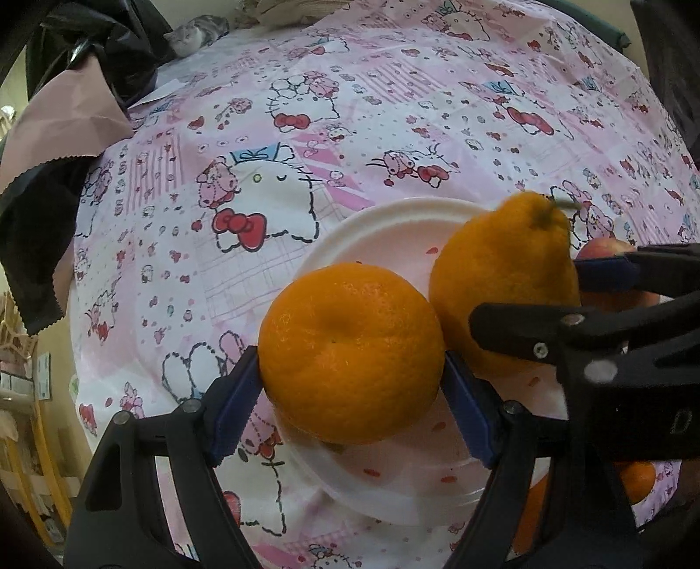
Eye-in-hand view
what is distance of the white plate at (372,228) to the camera
In cm, please.
Answer:
17.2 cm
Which is closest to the camera between pixel (236,468) and pixel (155,281)?
Answer:
pixel (236,468)
What's the range from the camera to pixel (509,239) in cm?
Answer:
8.6 cm
If I'm looking through this camera, how far away is pixel (341,452) in cm?
Answer:
12.3 cm
At what distance from the camera does pixel (215,197) appear in cm?
Answer:
21.3 cm
In terms of distance to the camera, which is greater: pixel (498,297) or pixel (149,401)?
Answer:
pixel (149,401)
